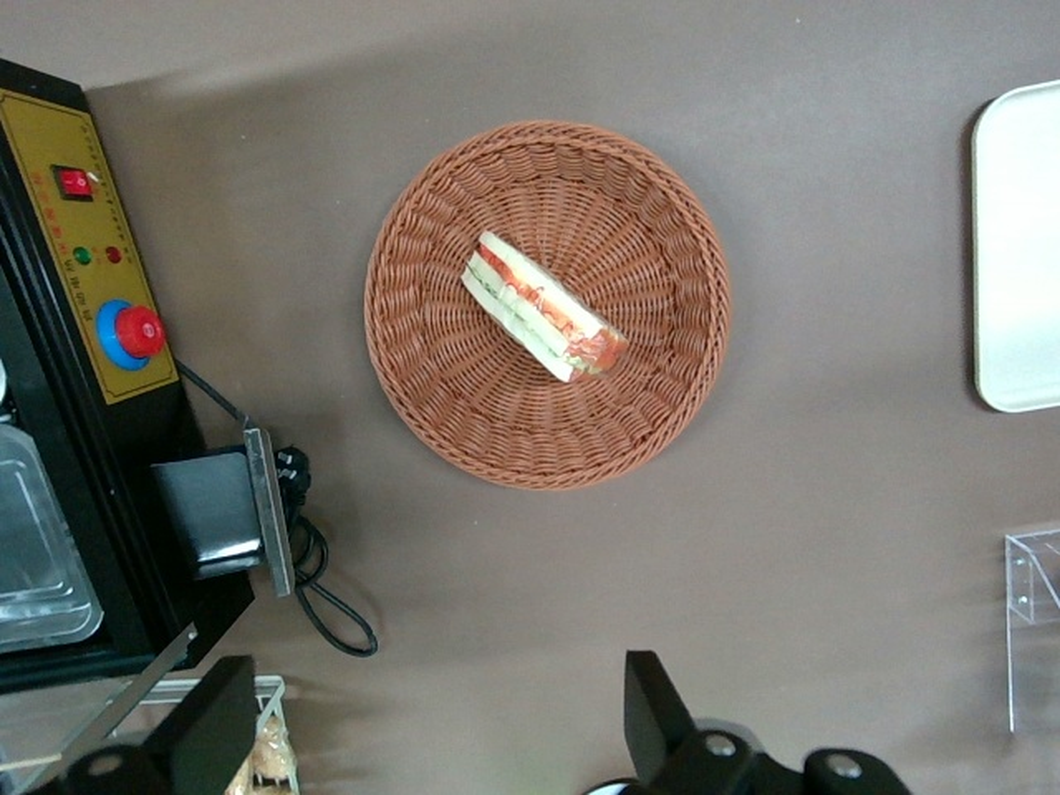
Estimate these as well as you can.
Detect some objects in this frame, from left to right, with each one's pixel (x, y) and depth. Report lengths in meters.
- clear plastic container: [47, 597], 0.518 m
- black machine: [96, 575], 0.495 m
- packaged bread: [274, 757], 0.667 m
- wrapped sandwich: [565, 337], 0.450 m
- round wicker basket: [618, 226], 0.534 m
- white tray: [1016, 141], 0.514 m

